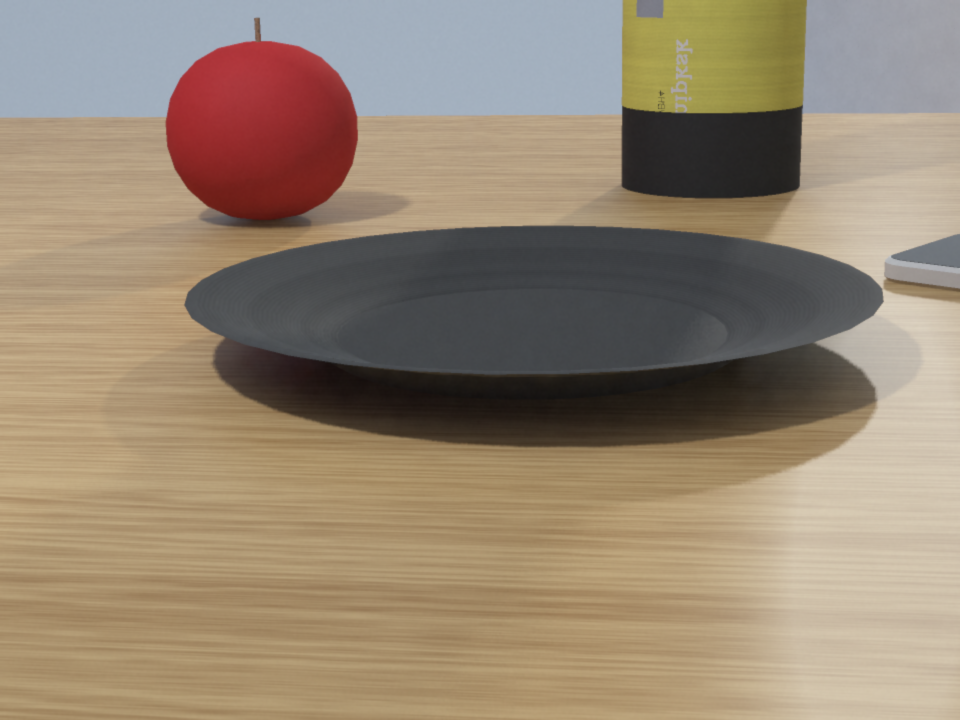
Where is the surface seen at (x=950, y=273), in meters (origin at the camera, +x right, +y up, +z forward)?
(0.159, 0.029, 0.518)

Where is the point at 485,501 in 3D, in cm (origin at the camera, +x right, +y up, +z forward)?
(0.1, -3.0, 32.8)

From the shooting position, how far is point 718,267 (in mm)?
505

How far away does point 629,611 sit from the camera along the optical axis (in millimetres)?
272

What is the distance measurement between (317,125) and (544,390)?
0.289 m

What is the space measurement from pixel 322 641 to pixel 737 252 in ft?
0.939

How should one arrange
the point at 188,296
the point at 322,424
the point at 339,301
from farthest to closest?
the point at 339,301
the point at 188,296
the point at 322,424

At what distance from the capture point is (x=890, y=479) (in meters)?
0.337

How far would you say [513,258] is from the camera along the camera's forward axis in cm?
53.1

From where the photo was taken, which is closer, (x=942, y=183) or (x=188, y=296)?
(x=188, y=296)

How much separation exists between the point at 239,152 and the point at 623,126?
206 millimetres

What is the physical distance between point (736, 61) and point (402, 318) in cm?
29.8

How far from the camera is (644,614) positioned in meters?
0.271

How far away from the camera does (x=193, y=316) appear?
42.2cm

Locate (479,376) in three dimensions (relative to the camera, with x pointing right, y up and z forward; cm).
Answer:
(0.0, -0.4, 37.8)

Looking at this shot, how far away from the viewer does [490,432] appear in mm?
375

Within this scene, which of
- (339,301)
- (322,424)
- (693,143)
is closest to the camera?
(322,424)

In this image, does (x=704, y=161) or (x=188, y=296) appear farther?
(x=704, y=161)

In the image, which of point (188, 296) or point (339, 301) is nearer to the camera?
point (188, 296)

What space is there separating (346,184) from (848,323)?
0.428 m

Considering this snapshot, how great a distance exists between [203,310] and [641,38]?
0.358 metres

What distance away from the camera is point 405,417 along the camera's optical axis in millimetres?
388

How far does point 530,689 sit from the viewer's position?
24.4 centimetres
